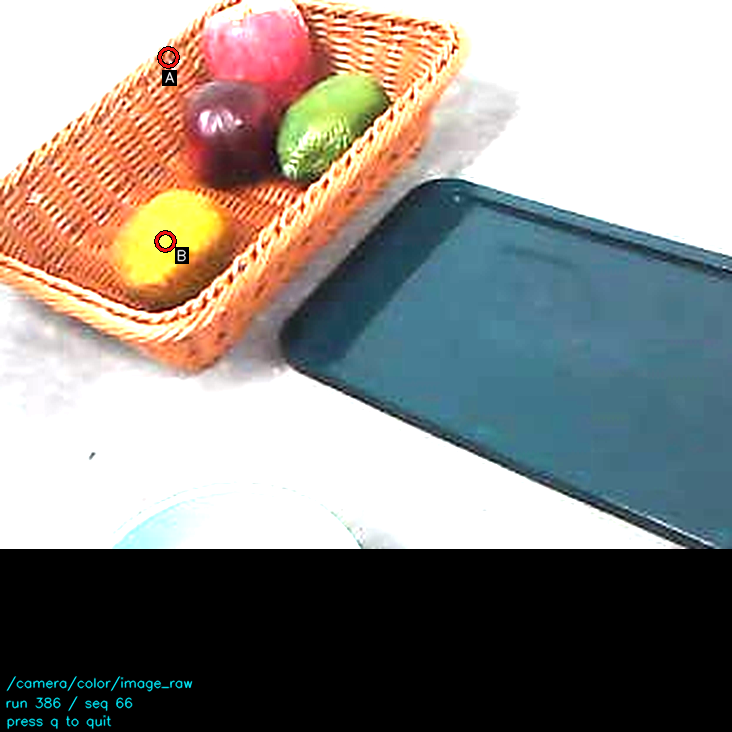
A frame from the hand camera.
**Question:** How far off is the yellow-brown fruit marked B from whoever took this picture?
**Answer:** About 21.7 inches

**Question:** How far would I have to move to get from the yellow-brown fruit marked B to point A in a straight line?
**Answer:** About 6.9 inches

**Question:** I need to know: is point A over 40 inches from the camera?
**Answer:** No

